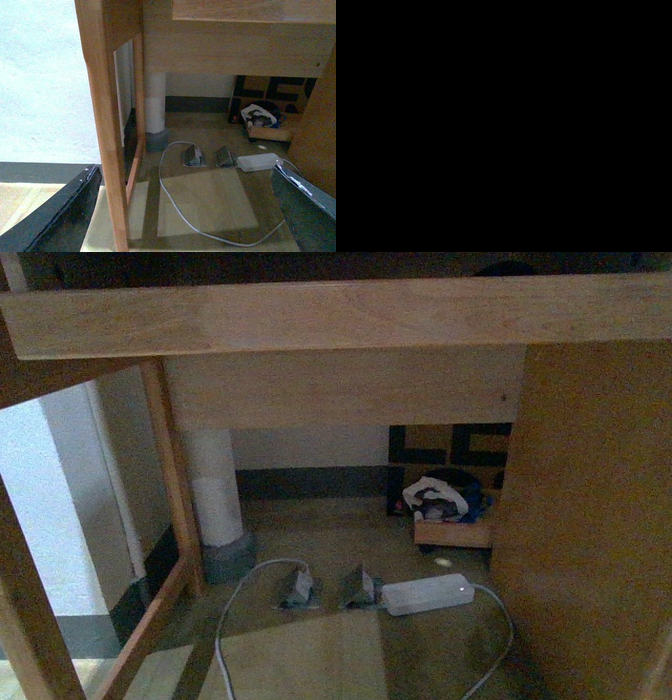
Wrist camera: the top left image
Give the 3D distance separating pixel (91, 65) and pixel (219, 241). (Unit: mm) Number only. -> 622
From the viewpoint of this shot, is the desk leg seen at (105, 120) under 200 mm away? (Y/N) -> N
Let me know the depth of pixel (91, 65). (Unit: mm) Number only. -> 300
